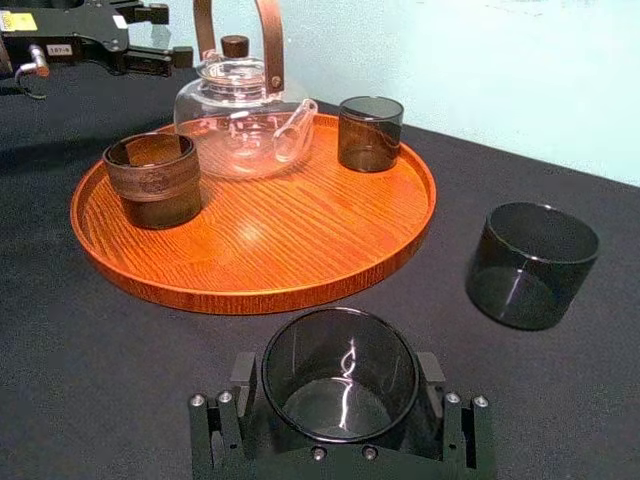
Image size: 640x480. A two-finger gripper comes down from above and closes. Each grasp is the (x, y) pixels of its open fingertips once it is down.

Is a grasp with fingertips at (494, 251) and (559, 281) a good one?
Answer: No

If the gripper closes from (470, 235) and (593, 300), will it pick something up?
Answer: Yes

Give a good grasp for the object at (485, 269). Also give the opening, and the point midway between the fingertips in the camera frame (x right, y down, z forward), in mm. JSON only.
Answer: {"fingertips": [[463, 239], [600, 289]], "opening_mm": 88, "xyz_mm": [136, 11, 261]}

